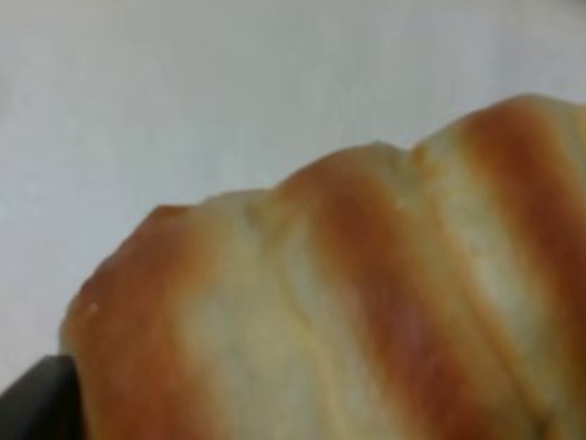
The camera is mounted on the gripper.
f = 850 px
- measured depth of point (125, 426): 9.3 cm.
- farther of point (480, 154) and point (86, 0): Point (86, 0).
- point (387, 11) depth from viewpoint: 20.4 cm.
- point (168, 310) depth: 9.5 cm.
- point (410, 13) camera distance: 20.4 cm.
- line length point (86, 0) to point (295, 53): 5.2 cm.
- point (295, 53) camera depth: 20.3 cm.
- point (387, 11) → point (480, 154) length: 11.0 cm.
